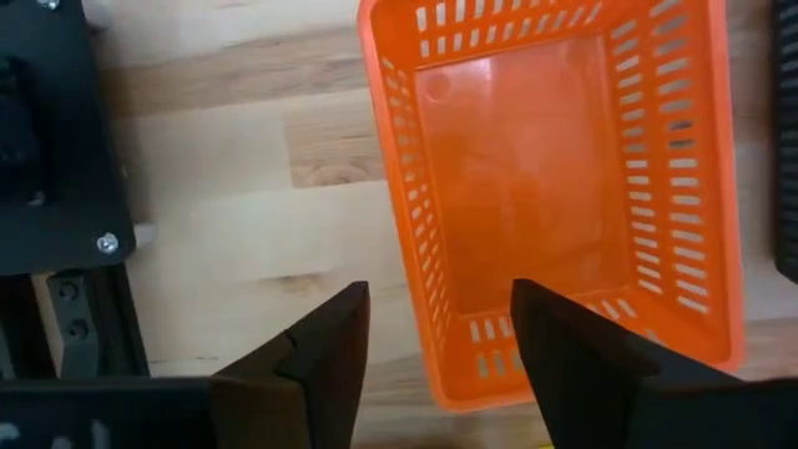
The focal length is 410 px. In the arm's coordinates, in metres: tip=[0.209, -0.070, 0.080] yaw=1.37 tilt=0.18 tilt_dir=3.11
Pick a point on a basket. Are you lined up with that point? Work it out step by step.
Basket: pixel (552, 101)
Spot straight below the gripper: (432, 253)
Offset right in the image ≈ 0.058 m
Offset up in the image ≈ 0.064 m
Image right, in the arm's axes = (cos(yaw), sin(yaw)) = (cos(1.37), sin(1.37)) = (0.199, 0.980)
Image up, in the arm's axes = (-sin(yaw), cos(yaw)) = (-0.980, 0.199)
Move = offset right * image right + offset up * image up = 0.058 * (0.199, 0.980) + 0.064 * (-0.980, 0.199) = (-0.051, 0.070) m
Target = tip + move = (0.209, -0.070) + (-0.051, 0.070) = (0.158, 0.000) m
Distance to move = sqrt((-0.051)^2 + 0.070^2) = 0.087 m
Lined up (within 0.02 m)? 0.087 >= 0.02, so no
